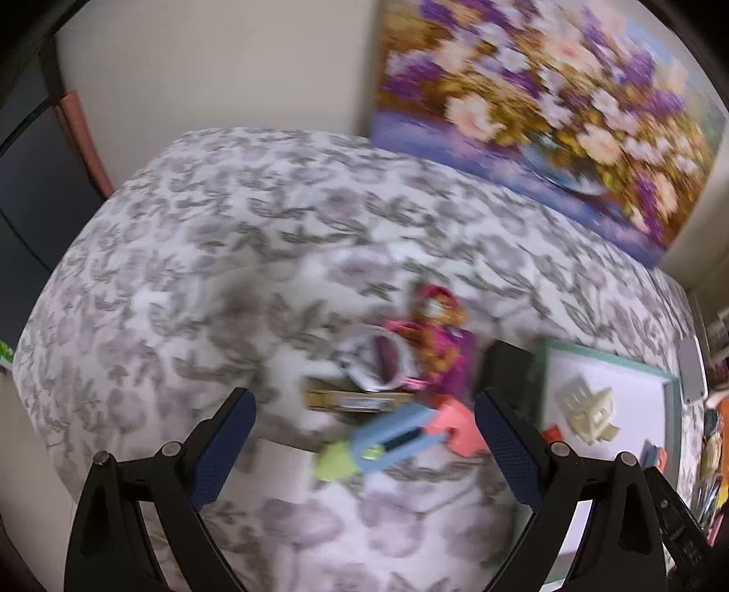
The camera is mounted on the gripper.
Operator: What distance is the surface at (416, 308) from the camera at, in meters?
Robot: 0.262 m
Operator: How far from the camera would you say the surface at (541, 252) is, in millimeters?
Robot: 308 mm
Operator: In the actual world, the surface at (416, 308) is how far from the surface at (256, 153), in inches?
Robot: 15.1 in
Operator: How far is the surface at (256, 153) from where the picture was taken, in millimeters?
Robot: 402 mm
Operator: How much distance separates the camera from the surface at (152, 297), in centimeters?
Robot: 26.1 cm
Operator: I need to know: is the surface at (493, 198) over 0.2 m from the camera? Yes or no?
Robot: yes
